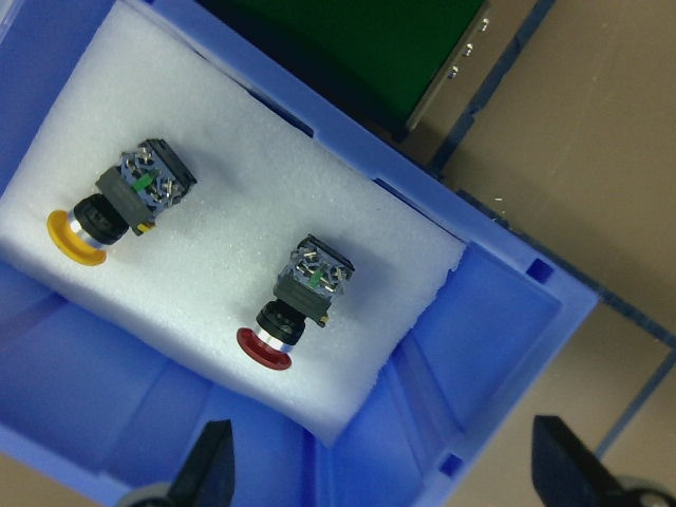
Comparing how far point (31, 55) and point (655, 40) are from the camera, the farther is point (655, 40).
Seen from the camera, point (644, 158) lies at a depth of 34 centimetres.
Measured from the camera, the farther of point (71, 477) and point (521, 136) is point (521, 136).
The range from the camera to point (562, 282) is 21 centimetres.
